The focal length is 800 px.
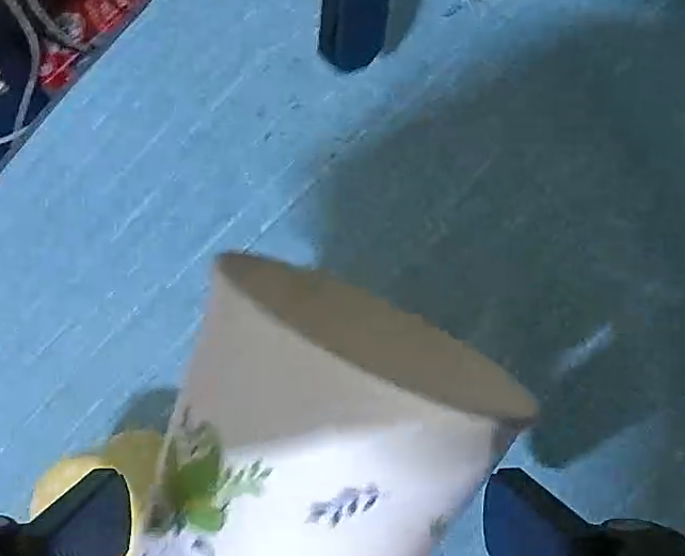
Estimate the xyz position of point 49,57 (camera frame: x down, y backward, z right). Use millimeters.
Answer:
(-170, -563, -221)

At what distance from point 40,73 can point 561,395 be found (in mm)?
508

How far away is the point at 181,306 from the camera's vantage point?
214 mm

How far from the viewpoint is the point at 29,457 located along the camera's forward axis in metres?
0.226

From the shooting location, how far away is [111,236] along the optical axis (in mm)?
227

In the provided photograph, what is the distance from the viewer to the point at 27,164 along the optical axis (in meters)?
0.244

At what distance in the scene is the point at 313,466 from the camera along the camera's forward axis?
124mm

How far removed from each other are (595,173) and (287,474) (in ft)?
0.339

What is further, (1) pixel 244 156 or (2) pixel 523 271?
(1) pixel 244 156

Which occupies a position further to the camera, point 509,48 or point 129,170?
point 129,170

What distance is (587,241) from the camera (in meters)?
0.178

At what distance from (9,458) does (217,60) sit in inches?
5.39

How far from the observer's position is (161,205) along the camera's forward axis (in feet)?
0.728

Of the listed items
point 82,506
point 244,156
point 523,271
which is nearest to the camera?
point 82,506

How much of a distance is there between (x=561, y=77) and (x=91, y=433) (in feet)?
0.526

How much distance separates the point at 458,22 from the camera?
197mm

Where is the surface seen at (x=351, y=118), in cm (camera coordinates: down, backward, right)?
(-4.1, -20.4, 0.3)

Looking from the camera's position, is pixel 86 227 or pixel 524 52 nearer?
pixel 524 52

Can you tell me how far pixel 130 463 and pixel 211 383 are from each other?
7.9 centimetres

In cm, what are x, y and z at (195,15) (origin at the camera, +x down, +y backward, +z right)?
(-7.9, -22.8, -4.3)

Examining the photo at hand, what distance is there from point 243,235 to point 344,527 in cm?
10.2

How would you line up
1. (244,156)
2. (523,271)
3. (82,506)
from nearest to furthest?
(82,506) → (523,271) → (244,156)

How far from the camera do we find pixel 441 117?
0.641ft
